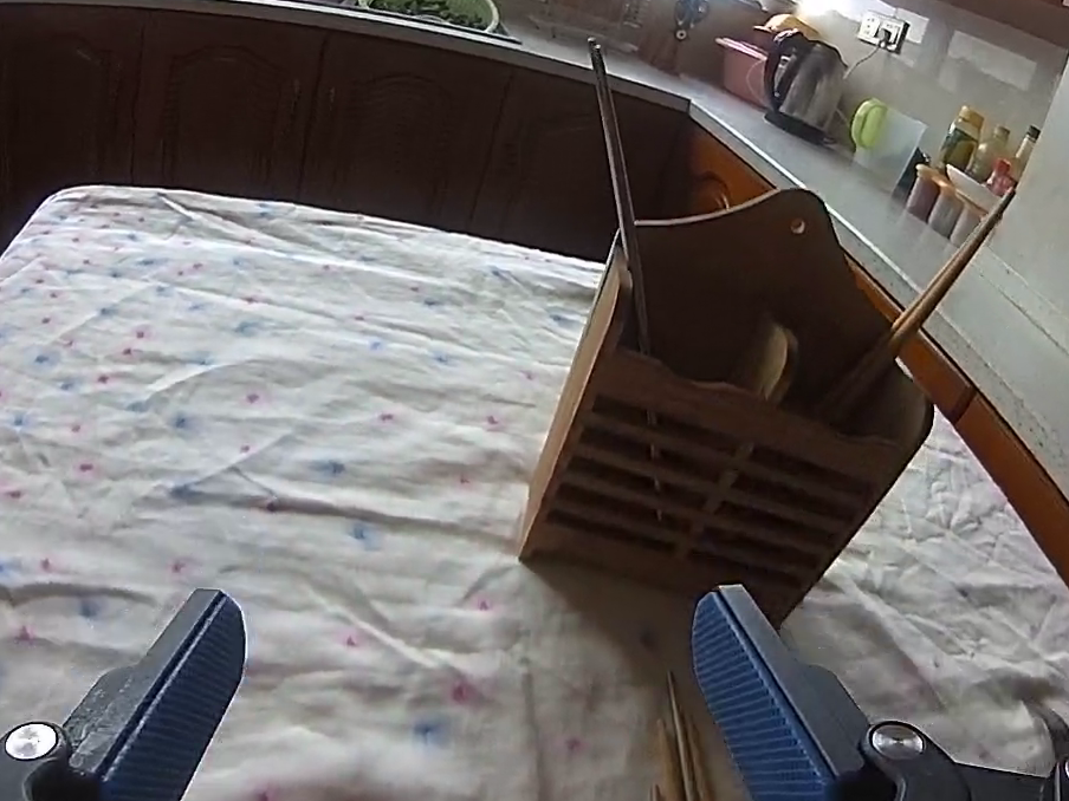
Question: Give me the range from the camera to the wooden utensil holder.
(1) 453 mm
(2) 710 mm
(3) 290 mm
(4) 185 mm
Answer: 3

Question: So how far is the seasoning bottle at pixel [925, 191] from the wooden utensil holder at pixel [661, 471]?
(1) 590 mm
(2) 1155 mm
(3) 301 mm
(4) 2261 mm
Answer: 2

